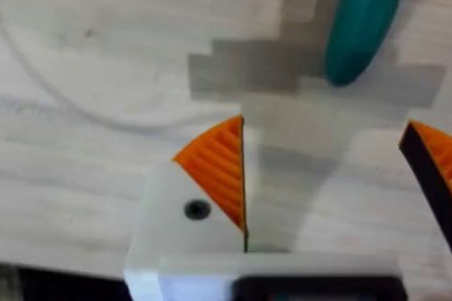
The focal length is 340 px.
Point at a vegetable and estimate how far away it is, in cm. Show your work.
Position in the image: (364, 22)
Edges: (334, 15), (386, 33)
Size in the image = √((386 - 334)² + (33 - 15)²) = 55 px
Real size ≈ 3.3 cm
Distance = focal length × real size / size in the image = 340 × 3.3 / 55 = 20.4 cm
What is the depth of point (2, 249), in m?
0.34
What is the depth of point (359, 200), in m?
0.30
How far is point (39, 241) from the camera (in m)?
0.34
